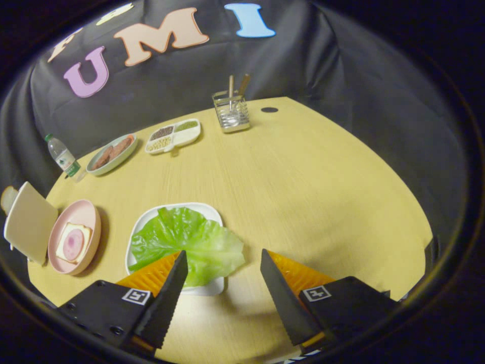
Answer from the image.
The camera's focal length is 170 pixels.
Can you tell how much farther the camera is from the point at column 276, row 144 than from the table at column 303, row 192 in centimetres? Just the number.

11.1

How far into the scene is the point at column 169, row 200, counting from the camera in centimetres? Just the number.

26.9

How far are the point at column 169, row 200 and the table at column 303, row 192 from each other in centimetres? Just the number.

22.4

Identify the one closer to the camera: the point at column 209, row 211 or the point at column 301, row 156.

point at column 209, row 211

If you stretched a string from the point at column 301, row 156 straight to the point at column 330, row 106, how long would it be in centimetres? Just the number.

58.9

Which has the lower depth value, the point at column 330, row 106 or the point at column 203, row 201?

point at column 203, row 201

